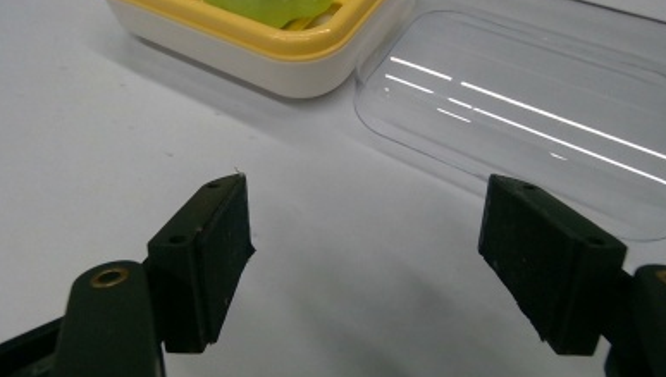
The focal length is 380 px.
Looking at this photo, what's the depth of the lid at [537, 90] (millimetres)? 165 mm
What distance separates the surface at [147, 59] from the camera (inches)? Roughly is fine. 7 in
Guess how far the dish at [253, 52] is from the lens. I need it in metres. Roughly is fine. 0.14 m
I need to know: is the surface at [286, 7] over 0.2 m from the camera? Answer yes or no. No
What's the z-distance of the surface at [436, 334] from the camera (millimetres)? 115 mm
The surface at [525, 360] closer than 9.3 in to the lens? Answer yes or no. Yes
